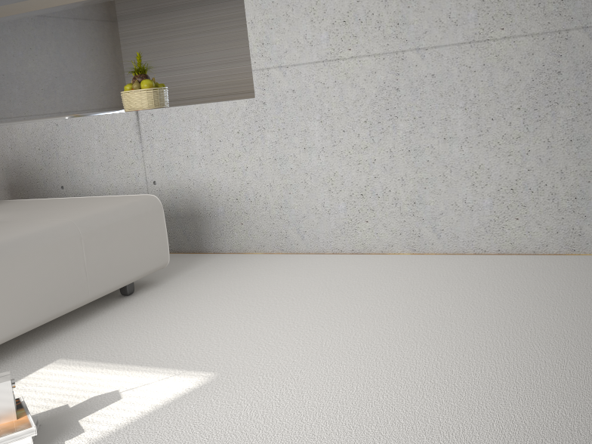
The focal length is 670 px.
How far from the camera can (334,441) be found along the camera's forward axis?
2.01 metres

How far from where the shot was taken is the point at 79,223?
3340 millimetres

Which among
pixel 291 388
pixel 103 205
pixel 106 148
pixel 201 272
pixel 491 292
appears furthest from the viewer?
pixel 106 148

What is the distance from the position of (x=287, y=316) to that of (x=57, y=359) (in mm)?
1011

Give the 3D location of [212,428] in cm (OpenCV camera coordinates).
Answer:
(-26, 65, 217)

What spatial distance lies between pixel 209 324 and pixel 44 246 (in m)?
0.84

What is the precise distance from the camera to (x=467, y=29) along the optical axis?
3554 millimetres

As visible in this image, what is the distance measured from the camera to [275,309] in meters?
3.26

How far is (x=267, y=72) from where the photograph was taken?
4.12m

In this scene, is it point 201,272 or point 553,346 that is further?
point 201,272

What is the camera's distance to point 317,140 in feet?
13.4

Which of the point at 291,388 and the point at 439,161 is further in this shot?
the point at 439,161

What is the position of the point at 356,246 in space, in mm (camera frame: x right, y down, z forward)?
(373, 148, 4121)

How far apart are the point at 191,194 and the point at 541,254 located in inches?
89.3

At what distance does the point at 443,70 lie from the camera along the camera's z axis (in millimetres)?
3658

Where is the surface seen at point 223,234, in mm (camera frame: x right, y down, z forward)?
(-484, 80, 4516)

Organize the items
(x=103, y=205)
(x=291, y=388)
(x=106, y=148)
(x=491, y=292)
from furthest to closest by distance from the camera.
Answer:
(x=106, y=148) > (x=103, y=205) > (x=491, y=292) > (x=291, y=388)

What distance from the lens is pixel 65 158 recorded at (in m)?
4.97

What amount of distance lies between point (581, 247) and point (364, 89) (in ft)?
4.85

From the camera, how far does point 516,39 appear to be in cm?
346

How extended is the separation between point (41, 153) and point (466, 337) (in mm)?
3669

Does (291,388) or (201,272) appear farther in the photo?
(201,272)

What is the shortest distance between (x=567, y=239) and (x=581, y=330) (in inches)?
43.7
